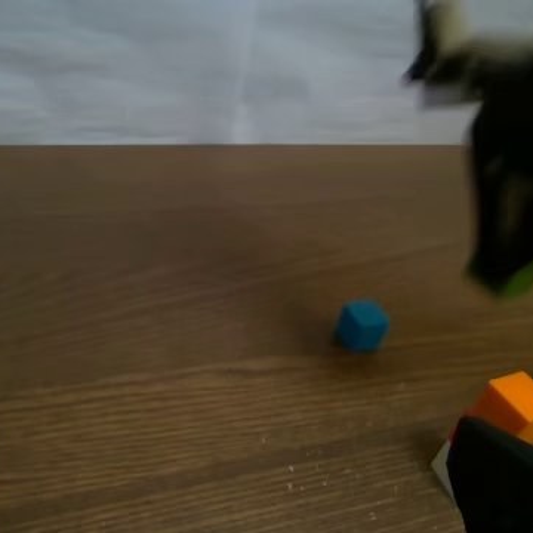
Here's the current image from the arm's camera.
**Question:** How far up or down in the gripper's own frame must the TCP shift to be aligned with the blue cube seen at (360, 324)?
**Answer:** down: 12.2 cm

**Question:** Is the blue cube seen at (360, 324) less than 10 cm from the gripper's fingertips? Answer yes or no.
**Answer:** no

